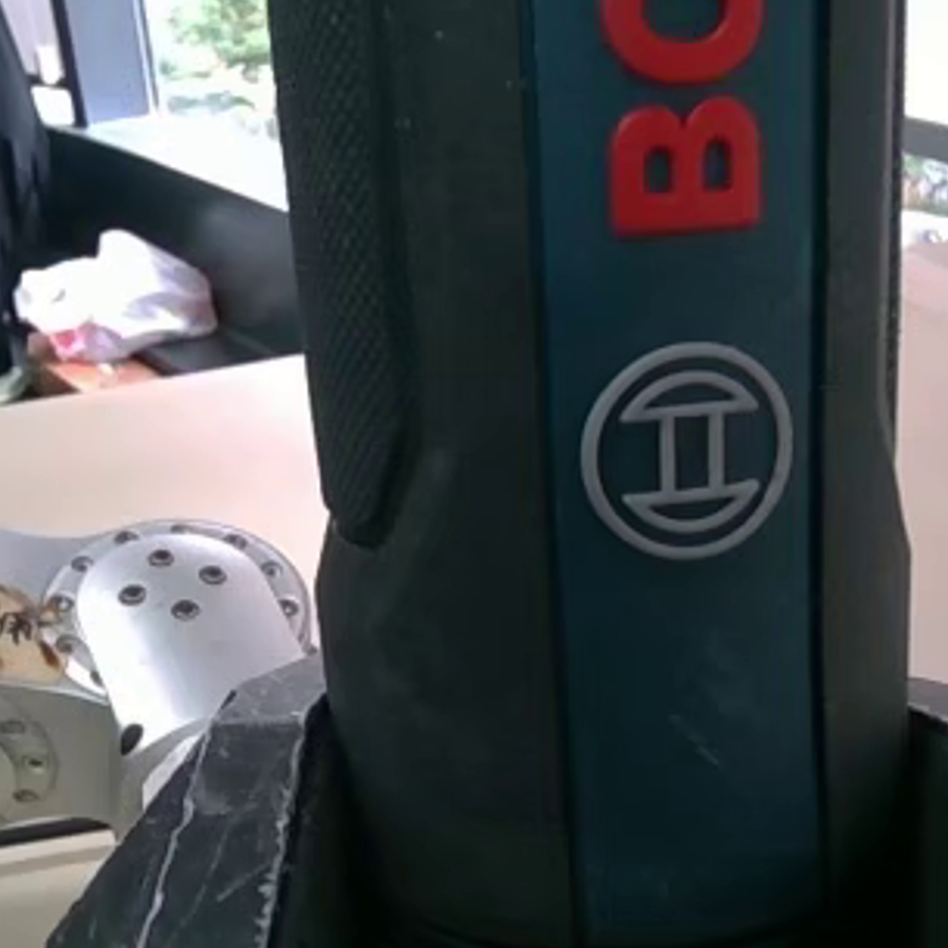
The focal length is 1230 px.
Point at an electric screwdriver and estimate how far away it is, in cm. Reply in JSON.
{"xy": [592, 91], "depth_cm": 5.9}
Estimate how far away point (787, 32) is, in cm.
6.1
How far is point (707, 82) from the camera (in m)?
0.060
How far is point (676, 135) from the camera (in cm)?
6.0
